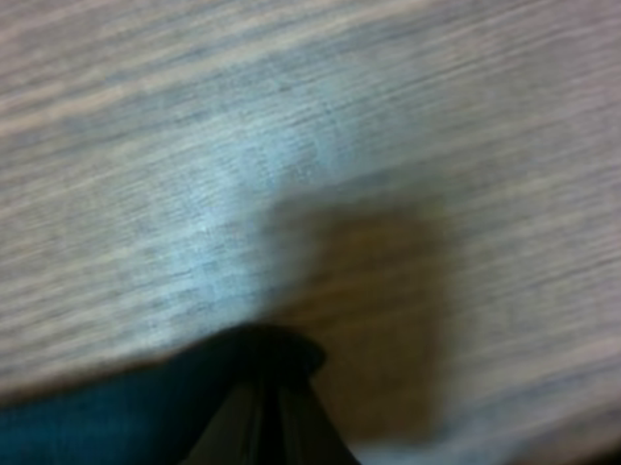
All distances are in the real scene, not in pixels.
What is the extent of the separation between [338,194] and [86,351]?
0.237 ft

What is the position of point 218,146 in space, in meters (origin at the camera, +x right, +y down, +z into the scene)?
(-0.022, -0.020, 0.100)

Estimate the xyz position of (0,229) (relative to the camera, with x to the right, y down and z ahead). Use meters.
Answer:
(-0.078, -0.001, 0.100)

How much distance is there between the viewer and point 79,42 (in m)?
0.10

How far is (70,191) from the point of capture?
0.330 feet

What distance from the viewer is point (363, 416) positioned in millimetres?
100

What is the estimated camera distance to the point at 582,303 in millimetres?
100

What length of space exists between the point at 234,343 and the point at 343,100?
62 millimetres

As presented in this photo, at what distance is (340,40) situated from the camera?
0.329 feet

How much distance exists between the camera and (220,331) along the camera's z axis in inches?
3.94

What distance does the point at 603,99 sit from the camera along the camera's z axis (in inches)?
3.95

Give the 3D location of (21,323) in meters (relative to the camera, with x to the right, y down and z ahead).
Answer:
(-0.072, 0.023, 0.100)

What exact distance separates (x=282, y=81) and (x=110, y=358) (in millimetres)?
79

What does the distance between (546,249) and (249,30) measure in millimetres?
85

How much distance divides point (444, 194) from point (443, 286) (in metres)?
0.02

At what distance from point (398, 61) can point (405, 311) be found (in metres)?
0.06

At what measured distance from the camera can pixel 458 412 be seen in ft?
0.33

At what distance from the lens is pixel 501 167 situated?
0.10 m
